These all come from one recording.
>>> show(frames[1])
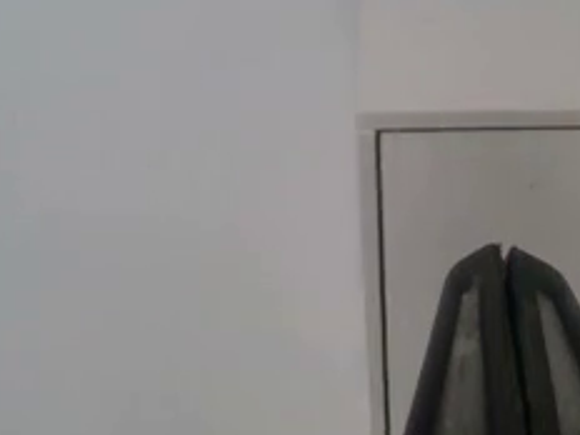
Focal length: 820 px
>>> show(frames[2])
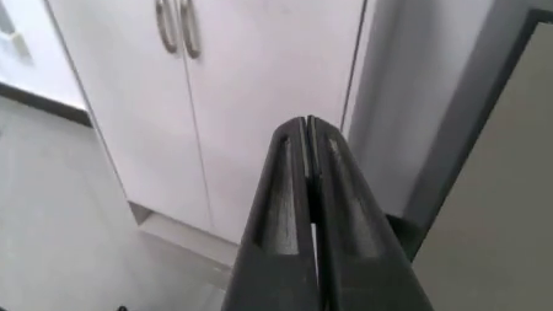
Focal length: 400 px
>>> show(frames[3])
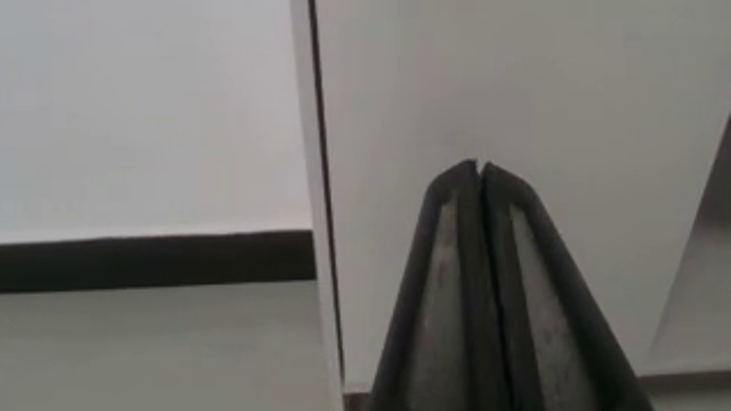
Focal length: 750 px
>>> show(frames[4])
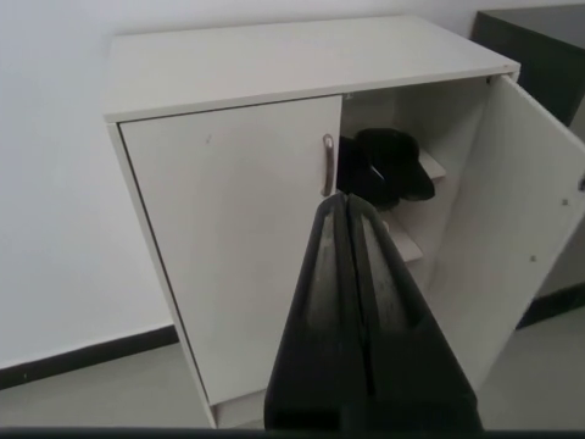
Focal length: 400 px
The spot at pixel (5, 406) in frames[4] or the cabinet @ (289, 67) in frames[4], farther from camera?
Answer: spot at pixel (5, 406) in frames[4]
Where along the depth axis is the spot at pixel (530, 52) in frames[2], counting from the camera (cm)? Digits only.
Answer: 46.4
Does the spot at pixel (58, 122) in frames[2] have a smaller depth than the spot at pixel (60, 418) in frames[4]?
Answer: no
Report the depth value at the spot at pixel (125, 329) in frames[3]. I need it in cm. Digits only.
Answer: 90.1
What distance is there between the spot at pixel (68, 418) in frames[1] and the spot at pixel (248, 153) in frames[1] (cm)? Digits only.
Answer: 45.6
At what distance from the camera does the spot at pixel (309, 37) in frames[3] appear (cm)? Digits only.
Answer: 41.8
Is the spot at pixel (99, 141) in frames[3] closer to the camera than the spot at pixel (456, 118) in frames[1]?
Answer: no
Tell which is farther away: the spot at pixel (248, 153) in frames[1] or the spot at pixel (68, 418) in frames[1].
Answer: spot at pixel (68, 418) in frames[1]
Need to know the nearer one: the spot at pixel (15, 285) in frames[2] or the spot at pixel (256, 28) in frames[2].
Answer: spot at pixel (256, 28) in frames[2]
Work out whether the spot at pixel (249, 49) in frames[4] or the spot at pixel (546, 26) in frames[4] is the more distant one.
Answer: spot at pixel (546, 26) in frames[4]
